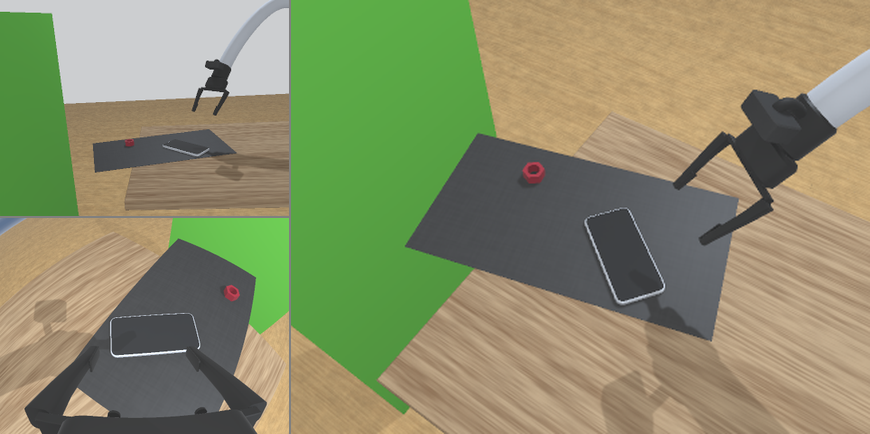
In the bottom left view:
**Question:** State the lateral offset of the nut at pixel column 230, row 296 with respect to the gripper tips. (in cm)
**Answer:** 20.4 centimeters right.

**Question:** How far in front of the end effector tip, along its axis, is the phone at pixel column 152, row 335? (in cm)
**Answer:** About 12.6 centimeters.

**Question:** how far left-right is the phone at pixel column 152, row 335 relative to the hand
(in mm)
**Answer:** 24 millimeters right or so.

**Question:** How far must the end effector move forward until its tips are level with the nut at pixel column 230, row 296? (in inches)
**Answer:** 7.2 inches or so.

